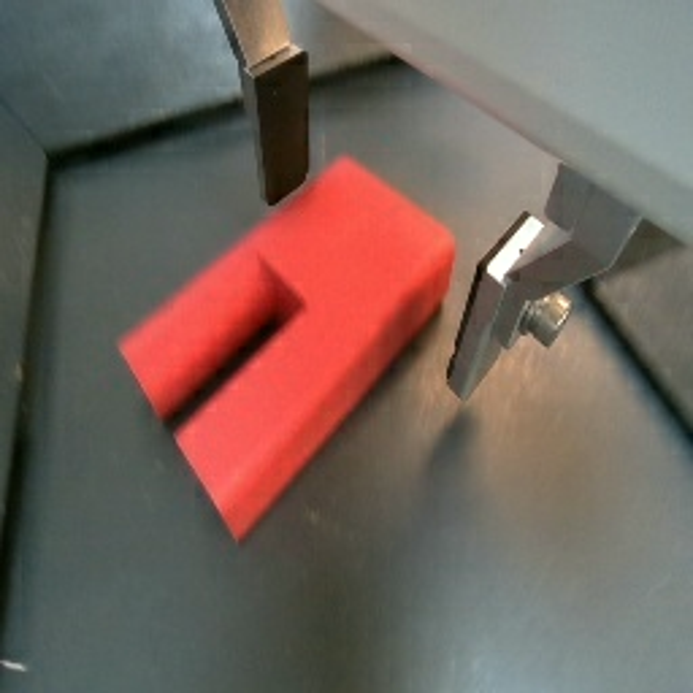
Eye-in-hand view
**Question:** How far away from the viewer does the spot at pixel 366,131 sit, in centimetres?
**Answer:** ~22.0 cm

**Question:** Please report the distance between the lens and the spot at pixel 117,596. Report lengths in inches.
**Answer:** ~4.7 in

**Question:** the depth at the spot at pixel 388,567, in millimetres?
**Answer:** ~121 mm

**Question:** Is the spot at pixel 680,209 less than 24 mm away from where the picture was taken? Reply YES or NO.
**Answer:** NO

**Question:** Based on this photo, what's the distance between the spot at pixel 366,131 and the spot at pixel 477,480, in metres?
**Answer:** ~0.149 m

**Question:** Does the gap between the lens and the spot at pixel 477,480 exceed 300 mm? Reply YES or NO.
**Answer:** NO

